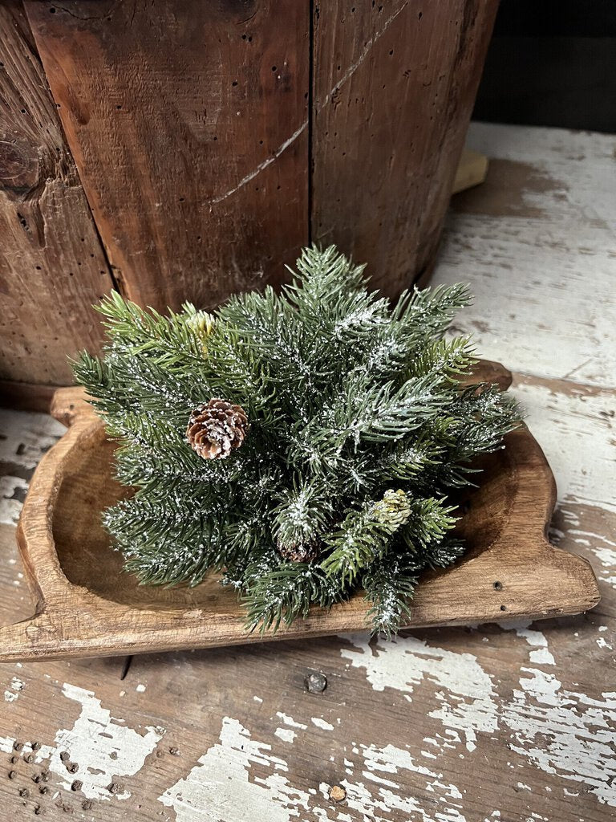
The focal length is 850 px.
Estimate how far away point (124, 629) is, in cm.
46.5
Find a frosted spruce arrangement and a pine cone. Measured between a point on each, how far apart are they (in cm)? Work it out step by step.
Frosted spruce arrangement: at (293, 441), depth ~ 46.5 cm
Pine cone: at (216, 429), depth ~ 42.5 cm
Gap across the image ~ 3.8 cm
Depth gap = 46.5 - 42.5 = 4.0 cm
Distance = sqrt(gap across the image**2 + depth gap**2) = sqrt(3.8**2 + 4.0**2) = 5.5 cm
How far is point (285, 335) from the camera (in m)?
0.463
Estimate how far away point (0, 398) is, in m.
0.672
